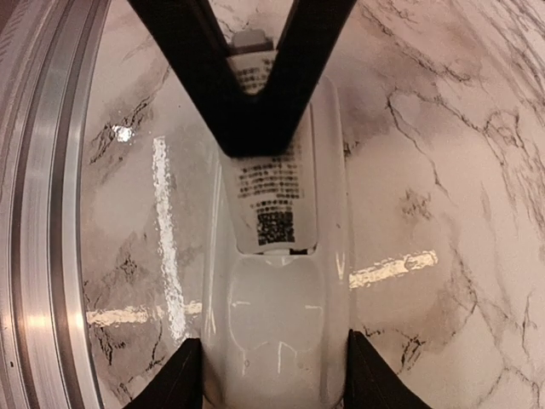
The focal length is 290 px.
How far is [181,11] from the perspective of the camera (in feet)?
0.144

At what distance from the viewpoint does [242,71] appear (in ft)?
0.196

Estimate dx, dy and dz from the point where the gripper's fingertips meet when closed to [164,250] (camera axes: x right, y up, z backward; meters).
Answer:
(-0.042, 0.032, -0.015)

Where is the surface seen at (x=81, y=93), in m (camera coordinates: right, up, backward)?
(-0.103, 0.061, -0.134)

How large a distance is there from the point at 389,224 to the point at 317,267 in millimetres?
44

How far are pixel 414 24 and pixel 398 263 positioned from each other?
0.508 ft

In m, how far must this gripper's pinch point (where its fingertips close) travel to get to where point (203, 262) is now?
0.041

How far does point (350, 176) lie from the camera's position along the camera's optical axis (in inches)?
4.66

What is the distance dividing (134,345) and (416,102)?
0.171m

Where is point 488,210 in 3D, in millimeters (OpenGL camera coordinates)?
(108, -4, -114)

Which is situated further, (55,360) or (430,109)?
(430,109)

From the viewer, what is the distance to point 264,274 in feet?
0.282

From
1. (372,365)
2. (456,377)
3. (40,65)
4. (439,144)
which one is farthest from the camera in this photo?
(40,65)

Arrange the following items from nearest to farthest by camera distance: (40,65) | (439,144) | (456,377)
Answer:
1. (456,377)
2. (439,144)
3. (40,65)

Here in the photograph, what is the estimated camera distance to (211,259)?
9.4 centimetres

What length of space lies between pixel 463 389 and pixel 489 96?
0.161m

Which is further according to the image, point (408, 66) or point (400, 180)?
point (408, 66)

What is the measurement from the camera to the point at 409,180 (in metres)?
0.118

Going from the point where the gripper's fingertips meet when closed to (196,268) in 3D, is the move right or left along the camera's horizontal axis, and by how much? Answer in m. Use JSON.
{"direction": "left", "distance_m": 0.029}

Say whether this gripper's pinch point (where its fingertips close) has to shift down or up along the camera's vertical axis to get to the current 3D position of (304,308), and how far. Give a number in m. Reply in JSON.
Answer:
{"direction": "up", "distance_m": 0.020}

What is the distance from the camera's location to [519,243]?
0.108 m

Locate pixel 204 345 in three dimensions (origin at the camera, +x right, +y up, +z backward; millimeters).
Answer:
(-20, -48, -89)

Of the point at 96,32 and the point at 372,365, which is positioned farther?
the point at 96,32

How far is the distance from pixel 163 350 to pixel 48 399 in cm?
6.9

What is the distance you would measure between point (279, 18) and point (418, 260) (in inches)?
5.82

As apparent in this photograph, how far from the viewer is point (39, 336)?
9.6 centimetres

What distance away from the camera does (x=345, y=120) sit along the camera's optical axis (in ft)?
0.415
